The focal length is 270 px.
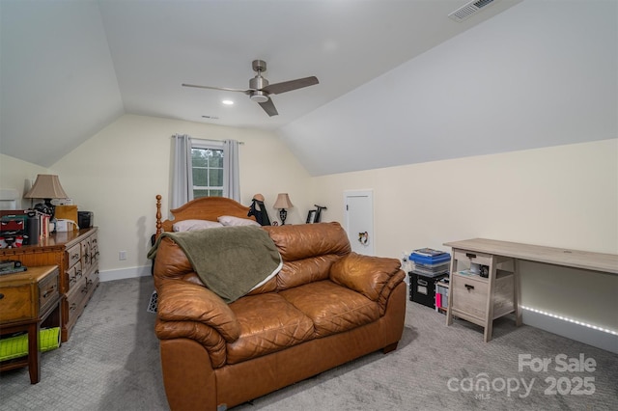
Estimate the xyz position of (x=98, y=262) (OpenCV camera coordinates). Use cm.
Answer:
(-300, 82, 388)

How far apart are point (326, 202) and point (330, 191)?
0.23m

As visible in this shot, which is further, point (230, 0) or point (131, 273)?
point (131, 273)

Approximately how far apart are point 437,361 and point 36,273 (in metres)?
2.90

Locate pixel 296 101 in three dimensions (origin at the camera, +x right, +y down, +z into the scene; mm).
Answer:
(-160, -1376, 3605)

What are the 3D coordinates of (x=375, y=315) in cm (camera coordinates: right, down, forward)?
(48, 79, 196)

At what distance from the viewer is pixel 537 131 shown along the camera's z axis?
234cm

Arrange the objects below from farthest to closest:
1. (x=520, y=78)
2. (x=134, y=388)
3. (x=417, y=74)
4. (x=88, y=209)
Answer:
1. (x=88, y=209)
2. (x=417, y=74)
3. (x=520, y=78)
4. (x=134, y=388)

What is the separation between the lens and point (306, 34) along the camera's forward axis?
2148 mm

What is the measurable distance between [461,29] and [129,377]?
3426 mm

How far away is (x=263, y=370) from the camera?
1566 mm

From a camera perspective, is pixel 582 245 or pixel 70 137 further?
pixel 70 137

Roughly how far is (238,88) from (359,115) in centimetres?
153

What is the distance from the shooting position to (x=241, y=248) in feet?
7.35

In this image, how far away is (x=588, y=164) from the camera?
217 centimetres

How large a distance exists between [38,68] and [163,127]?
2.48m

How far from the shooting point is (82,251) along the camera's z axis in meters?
2.80

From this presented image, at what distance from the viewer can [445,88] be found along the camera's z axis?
8.38 ft

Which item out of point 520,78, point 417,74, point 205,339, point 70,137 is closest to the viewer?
point 205,339

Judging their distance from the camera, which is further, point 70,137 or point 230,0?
point 70,137

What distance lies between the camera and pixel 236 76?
2.87 meters

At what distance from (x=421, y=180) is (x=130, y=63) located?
343cm

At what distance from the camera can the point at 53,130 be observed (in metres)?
2.82
